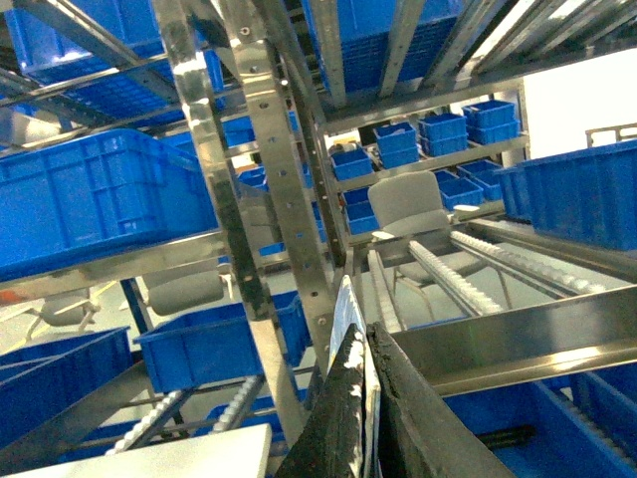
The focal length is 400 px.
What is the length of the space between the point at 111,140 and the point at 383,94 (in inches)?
31.23

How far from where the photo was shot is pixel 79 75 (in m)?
0.838

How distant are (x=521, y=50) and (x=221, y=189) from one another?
3.221 feet

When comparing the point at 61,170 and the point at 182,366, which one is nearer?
the point at 61,170

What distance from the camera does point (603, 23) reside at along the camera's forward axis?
3.318 ft

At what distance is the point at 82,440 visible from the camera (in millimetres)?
1023

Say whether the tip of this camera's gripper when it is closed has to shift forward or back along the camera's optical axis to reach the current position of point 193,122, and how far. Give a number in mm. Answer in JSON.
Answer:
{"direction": "forward", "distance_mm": 433}

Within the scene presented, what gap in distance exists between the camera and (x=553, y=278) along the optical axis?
2.253 feet

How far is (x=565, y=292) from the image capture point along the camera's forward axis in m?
0.647

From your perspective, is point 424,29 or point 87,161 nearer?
point 87,161

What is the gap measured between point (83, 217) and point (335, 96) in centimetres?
69.9

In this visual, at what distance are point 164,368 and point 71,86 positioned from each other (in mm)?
724

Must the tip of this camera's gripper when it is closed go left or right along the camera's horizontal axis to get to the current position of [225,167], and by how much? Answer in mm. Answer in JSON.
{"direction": "left", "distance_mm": 150}

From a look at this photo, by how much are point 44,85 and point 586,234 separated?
1.131 m

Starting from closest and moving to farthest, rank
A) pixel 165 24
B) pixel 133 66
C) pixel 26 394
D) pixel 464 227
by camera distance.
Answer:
pixel 165 24
pixel 133 66
pixel 26 394
pixel 464 227

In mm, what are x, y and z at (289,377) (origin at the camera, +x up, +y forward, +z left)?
(-208, 632, 63)

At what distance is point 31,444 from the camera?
0.892m

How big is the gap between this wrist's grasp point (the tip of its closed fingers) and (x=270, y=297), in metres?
0.527

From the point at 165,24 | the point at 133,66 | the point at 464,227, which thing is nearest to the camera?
the point at 165,24

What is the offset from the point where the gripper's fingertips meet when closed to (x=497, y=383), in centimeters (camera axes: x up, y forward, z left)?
(-16.0, 43.1, -21.4)

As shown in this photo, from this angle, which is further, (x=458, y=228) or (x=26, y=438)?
(x=458, y=228)

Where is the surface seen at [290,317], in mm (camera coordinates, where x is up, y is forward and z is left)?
(-187, 1065, 104)

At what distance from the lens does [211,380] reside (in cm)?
107.9

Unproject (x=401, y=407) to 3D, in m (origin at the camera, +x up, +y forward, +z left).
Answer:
(-0.029, 0.071, -0.013)

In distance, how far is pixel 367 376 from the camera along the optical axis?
81mm

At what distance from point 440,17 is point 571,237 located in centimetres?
50.5

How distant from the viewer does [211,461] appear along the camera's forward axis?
62.9 centimetres
